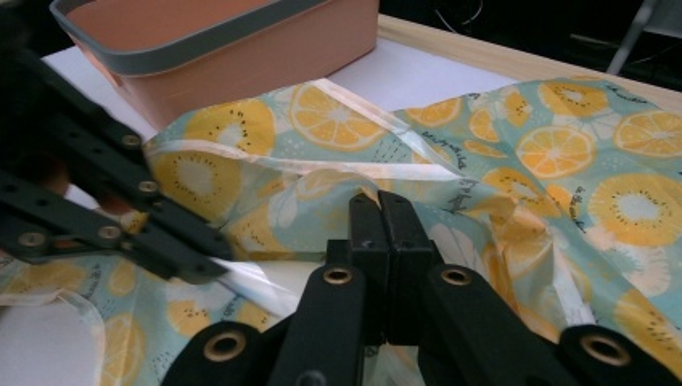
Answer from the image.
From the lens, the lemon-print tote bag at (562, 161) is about 9.4 inches away.
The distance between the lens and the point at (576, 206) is 8.5 inches.
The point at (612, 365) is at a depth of 2.0 inches.
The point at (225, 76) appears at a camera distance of 10.6 inches.
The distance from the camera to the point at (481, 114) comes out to 10.8 inches.
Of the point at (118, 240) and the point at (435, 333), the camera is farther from the point at (118, 240).
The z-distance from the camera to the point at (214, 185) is 6.8 inches.
